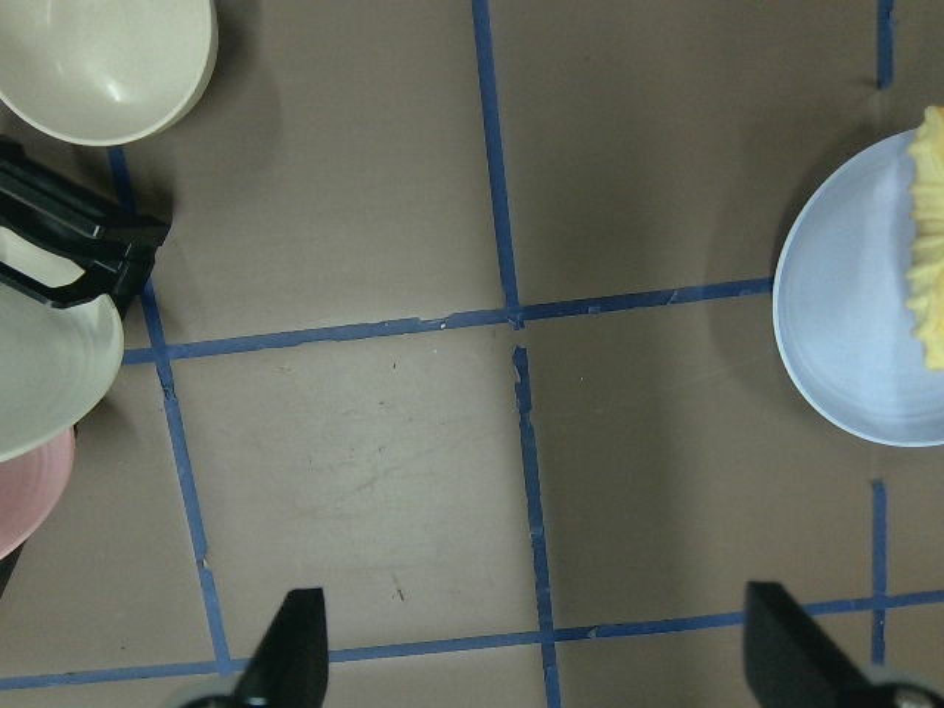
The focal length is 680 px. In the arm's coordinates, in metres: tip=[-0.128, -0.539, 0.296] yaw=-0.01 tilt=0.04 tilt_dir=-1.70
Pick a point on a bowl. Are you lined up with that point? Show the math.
Bowl: at (844, 323)
Where the gripper would land: (499, 371)
Gap right in the picture ~ 0.227 m
Gap up in the picture ~ 0.028 m
Picture right, in the arm's axes = (cos(yaw), sin(yaw)) = (cos(-0.01), sin(-0.01)) = (1.000, -0.010)
Picture up, in the arm's axes = (-sin(yaw), cos(yaw)) = (0.010, 1.000)
Move = gap right * picture right + gap up * picture up = 0.227 * (1.000, -0.010) + 0.028 * (0.010, 1.000) = (0.227, 0.026) m
New position = tip + move = (-0.128, -0.539) + (0.227, 0.026) = (0.099, -0.513) m
Distance to move = sqrt(0.227**2 + 0.026**2) = 0.228 m
Lined up (within 0.02 m)? 0.228 >= 0.02, so no
